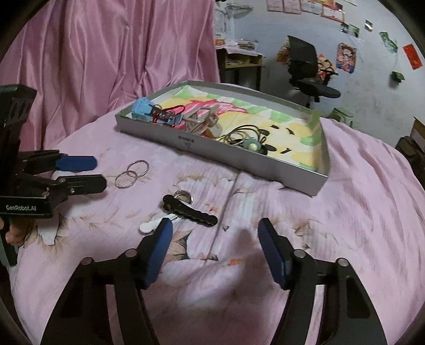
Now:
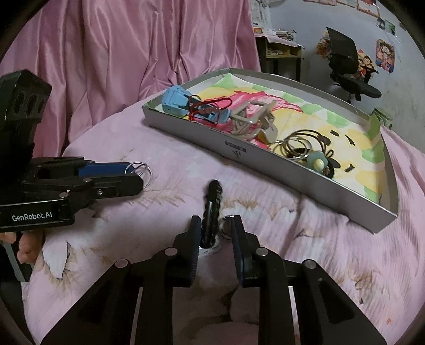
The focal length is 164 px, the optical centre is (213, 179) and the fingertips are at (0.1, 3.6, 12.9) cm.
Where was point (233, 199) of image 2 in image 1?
[185, 175]
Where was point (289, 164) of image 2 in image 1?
[227, 147]
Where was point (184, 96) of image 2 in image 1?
[149, 105]
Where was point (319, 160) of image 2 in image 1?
[253, 144]
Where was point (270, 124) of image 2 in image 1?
[214, 123]
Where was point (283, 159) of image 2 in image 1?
[222, 144]
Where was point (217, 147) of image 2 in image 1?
[173, 142]
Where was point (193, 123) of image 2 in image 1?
[155, 125]
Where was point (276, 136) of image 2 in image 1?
[221, 132]
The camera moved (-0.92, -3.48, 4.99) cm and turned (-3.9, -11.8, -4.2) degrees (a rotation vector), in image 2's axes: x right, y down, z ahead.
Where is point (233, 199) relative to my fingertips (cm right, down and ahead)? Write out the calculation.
Match in image 1: (185, 175)
Lens distortion: small
With the camera's turn undone = (185, 175) rotated by (3.9, 11.8, 4.2) degrees = (220, 163)
Shift in y = 163 - 199 = -36 px
Pixels from centre = 163 - 179 = -16 px
Depth = (focal length × move down - pixels from centre × move ahead) / shift = (164 × (-3.48) - (-16) × 4.99) / (-36) = (-570.72 - (-79.84)) / (-36) = -490.88 / (-36) = 13.6 cm
Right of the camera = (x - centre x) × depth / focal length = (233 - 213) × 13.6 / 164 = 1.7 cm
Down from the camera = (y - centre y) × depth / focal length = (199 - 179) × 13.6 / 164 = 1.7 cm
Offset = (right, down, depth) - fingertips = (1.7, 1.7, 13.6) - (0.1, 3.6, 12.9) = (1.6, -1.9, 0.7) cm
Between the fingers? maybe
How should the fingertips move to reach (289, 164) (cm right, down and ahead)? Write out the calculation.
Match in image 1: (227, 147)
Lens distortion: small
With the camera's turn undone = (227, 147) rotated by (3.9, 11.8, 4.2) degrees = (266, 136)
Shift in y = 136 - 164 = -28 px
Pixels from centre = 136 - 179 = -43 px
Depth = (focal length × move down - pixels from centre × move ahead) / shift = (164 × (-3.48) - (-43) × 4.99) / (-28) = (-570.72 - (-214.57)) / (-28) = -356.15 / (-28) = 12.7 cm
Right of the camera ≈ 6.4 cm
Down from the camera ≈ -1.3 cm
Offset = (right, down, depth) - fingertips = (6.4, -1.3, 12.7) - (0.1, 3.6, 12.9) = (6.3, -4.9, -0.2) cm
Between the fingers? no
